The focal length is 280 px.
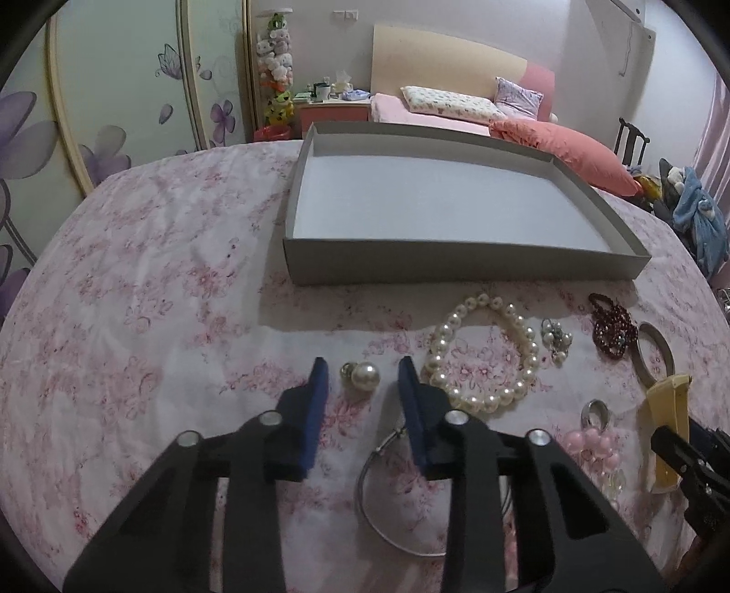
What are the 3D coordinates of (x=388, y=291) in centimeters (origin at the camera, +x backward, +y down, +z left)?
(-15.9, -0.4, -1.4)

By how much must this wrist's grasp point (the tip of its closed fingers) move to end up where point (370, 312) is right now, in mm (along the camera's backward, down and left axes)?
(-19, -27, -3)

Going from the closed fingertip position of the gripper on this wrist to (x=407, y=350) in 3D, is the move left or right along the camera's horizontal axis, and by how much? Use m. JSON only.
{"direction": "right", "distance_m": 0.022}

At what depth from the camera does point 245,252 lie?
0.17 m

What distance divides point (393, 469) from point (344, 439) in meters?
0.03

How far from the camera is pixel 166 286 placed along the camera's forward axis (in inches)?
6.01

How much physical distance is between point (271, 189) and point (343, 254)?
5.29 inches

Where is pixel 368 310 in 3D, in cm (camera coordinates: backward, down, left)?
(-15.0, 0.7, -0.2)

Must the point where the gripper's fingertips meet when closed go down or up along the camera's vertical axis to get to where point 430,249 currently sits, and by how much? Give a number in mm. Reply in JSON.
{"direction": "up", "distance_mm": 59}

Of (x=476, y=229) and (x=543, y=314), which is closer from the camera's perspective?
(x=543, y=314)

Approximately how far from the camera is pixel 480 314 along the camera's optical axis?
15.3 centimetres

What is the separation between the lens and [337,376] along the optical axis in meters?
0.13

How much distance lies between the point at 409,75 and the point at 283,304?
2.06 metres

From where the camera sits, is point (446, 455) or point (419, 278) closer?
point (446, 455)

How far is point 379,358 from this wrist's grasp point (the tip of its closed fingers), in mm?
10

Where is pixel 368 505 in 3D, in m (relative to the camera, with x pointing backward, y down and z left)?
(-0.090, 0.084, -0.002)

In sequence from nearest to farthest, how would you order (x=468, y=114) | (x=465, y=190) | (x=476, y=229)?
(x=476, y=229), (x=465, y=190), (x=468, y=114)

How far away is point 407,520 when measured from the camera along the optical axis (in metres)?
0.09

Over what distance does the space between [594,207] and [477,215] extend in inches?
7.01

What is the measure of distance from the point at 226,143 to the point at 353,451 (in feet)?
5.93

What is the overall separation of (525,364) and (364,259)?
0.341ft

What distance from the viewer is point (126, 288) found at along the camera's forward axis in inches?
5.87

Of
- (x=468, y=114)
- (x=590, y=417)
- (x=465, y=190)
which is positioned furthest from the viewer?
(x=468, y=114)

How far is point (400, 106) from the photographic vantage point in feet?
4.63

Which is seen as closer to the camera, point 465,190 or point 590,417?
point 590,417

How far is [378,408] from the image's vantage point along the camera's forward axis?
117 millimetres

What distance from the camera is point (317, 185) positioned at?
22.7 cm
